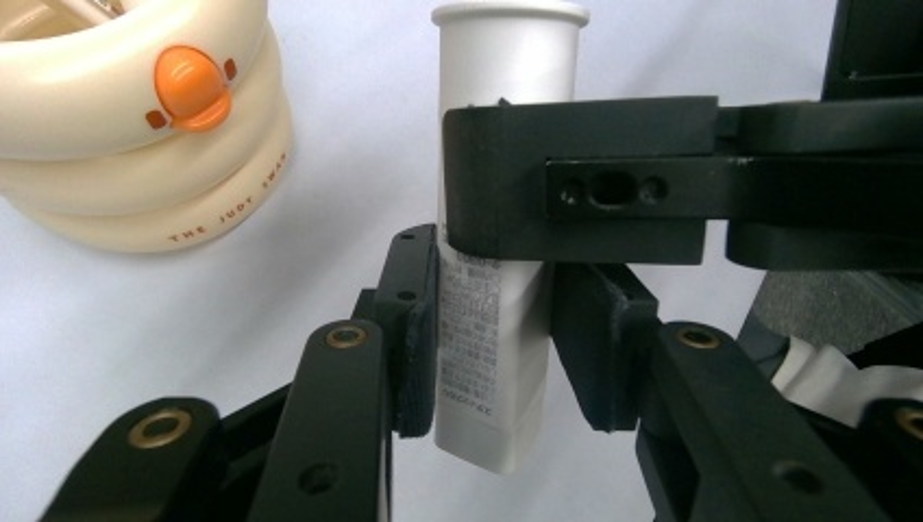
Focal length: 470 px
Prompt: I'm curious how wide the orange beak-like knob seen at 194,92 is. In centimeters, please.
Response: 1.5 cm

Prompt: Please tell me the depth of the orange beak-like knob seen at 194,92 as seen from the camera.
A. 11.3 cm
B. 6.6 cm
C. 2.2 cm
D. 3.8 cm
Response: A

